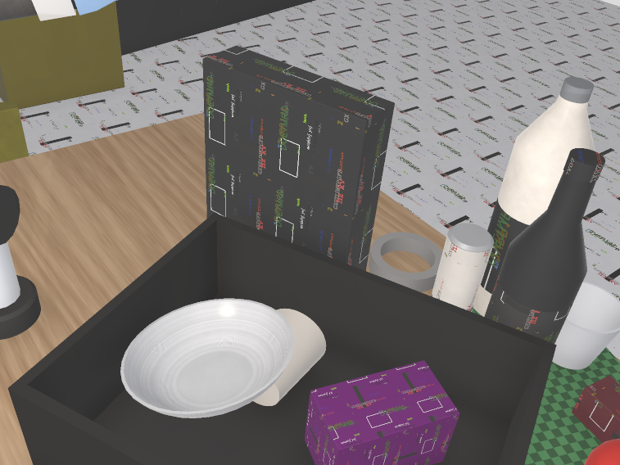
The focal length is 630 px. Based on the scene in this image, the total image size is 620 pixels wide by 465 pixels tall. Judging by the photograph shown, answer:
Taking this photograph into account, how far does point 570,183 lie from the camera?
0.549 m

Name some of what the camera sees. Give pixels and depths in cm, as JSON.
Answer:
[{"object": "bottle", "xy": [548, 256], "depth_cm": 57.9}, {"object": "box", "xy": [380, 424], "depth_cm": 56.8}, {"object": "bowl", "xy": [207, 358], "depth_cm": 64.4}, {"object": "can", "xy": [463, 264], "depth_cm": 71.8}]

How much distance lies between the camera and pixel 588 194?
552 millimetres

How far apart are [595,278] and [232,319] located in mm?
1811

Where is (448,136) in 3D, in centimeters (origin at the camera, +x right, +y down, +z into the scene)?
(63.6, -44.2, 288.2)

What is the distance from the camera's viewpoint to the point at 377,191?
0.697 meters

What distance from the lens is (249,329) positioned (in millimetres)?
659

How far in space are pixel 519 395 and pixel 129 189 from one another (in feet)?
2.096

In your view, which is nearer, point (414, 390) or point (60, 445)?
point (60, 445)

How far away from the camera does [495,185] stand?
2.571 m

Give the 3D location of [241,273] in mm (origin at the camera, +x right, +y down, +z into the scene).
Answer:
(-83, 49, 760)

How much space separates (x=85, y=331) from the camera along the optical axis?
1.901ft

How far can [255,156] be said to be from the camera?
0.709 m

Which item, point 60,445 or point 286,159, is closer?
point 60,445

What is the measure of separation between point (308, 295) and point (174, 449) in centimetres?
22.0

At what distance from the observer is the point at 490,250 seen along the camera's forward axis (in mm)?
714

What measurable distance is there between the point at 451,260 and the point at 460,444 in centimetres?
20.2

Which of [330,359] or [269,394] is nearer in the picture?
[269,394]
